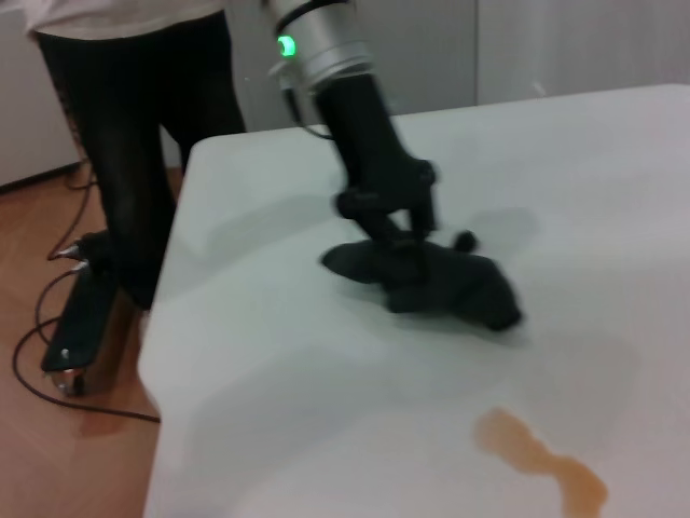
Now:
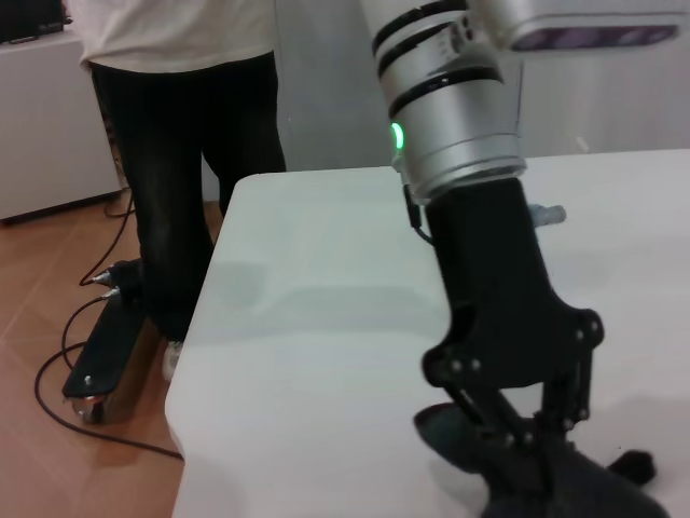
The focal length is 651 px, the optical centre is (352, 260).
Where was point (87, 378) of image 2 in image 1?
[65, 351]
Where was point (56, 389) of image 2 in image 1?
[34, 364]
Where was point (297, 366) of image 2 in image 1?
[265, 318]
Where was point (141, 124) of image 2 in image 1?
[95, 92]
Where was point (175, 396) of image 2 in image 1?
[148, 353]
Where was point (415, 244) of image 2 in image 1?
hidden
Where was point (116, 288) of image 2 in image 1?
[85, 261]
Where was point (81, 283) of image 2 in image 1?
[48, 258]
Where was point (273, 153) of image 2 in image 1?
[232, 117]
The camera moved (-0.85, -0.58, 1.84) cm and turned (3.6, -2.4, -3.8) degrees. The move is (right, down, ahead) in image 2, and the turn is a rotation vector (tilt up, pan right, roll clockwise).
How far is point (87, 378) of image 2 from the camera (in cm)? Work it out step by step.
Same point in image 1: (65, 351)
Lens distortion: small
Without the rotation = (65, 351) rotated by (-3.6, 2.4, 3.8) degrees = (88, 373)
Disparity in y = 373 - 378 = -5 px, too small to triangulate
Estimated depth ~ 137.0 cm
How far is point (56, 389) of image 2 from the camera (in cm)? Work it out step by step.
Same point in image 1: (34, 364)
Lens distortion: small
Without the rotation = (34, 364) rotated by (-3.6, 2.4, 3.8) degrees = (56, 384)
Disparity in y = 384 - 389 = -5 px, too small to triangulate
Estimated depth ~ 149.6 cm
